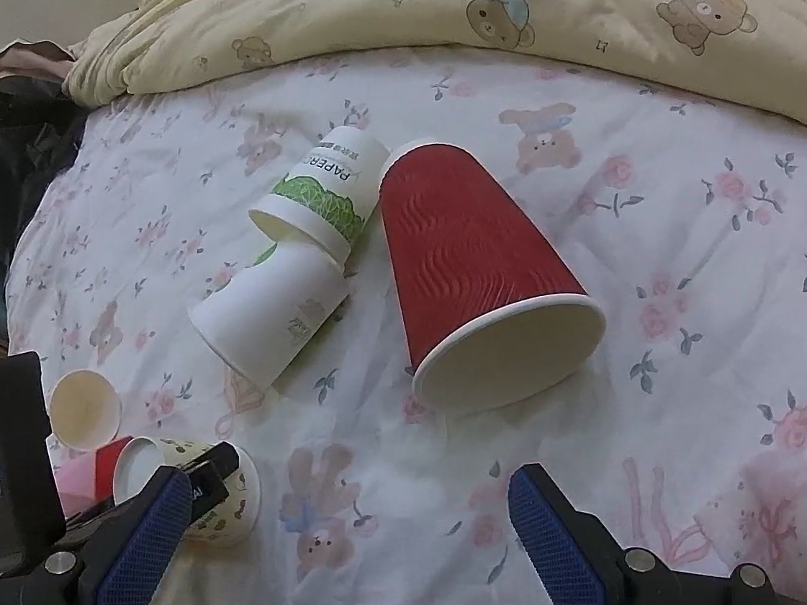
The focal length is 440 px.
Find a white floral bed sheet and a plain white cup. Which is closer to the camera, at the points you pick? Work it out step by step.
White floral bed sheet: pixel (368, 565), depth ≈ 20.6 cm
Plain white cup: pixel (257, 324), depth ≈ 23.6 cm
Comparison: 20.6 < 23.6
Answer: white floral bed sheet
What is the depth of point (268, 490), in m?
0.254
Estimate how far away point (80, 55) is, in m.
0.859
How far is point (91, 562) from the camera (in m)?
0.069
